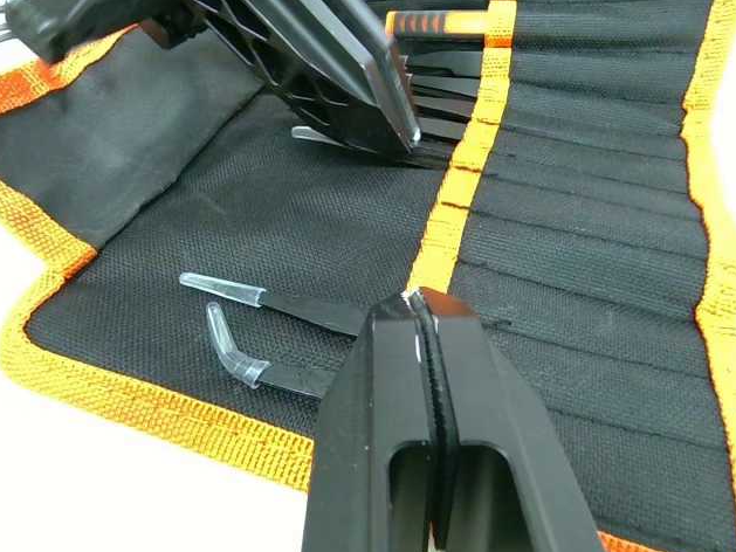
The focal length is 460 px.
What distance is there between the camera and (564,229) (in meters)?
0.118

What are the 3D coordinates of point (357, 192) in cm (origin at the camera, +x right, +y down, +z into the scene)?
(-0.3, -2.4, 13.5)

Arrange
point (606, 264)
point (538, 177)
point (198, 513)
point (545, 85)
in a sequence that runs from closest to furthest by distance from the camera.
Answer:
point (198, 513)
point (606, 264)
point (538, 177)
point (545, 85)

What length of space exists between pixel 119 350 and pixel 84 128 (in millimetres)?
80

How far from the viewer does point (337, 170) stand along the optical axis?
142 mm

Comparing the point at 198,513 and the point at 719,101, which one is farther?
the point at 719,101

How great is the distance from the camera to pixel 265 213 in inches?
5.17

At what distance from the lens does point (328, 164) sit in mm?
143

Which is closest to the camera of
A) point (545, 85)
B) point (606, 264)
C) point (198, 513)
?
point (198, 513)

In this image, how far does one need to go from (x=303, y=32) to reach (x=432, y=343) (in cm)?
9.1

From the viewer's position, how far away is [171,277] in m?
0.120

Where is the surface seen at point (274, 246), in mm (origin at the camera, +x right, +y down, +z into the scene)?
(-25, -8, 123)

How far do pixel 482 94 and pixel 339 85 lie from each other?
6.3cm

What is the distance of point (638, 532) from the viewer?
0.259 feet

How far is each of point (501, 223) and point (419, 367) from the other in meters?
0.066

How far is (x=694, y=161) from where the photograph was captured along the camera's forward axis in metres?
0.135

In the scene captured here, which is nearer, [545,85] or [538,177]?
[538,177]

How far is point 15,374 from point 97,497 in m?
0.038

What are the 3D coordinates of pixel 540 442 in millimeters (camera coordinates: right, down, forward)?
(22, 22, 60)

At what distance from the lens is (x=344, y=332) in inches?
4.15

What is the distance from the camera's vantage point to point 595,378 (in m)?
0.096

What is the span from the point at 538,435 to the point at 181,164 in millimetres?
135

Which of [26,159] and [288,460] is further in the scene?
[26,159]
